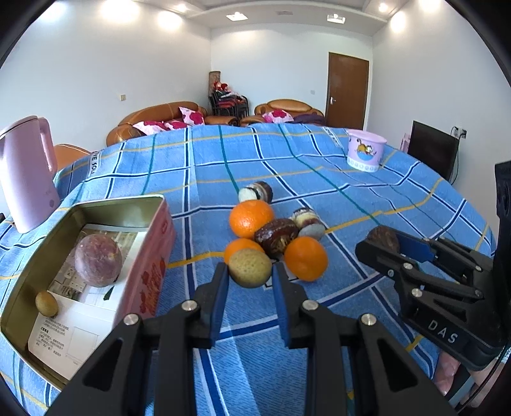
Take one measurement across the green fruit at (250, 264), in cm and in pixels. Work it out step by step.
Physical size ≈ 2.4 cm
Edges: (250, 249), (250, 288)
Size in pixels = 288 − 249 = 39 px
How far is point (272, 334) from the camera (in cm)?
12.2
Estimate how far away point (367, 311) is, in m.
0.130
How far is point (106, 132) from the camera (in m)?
1.797
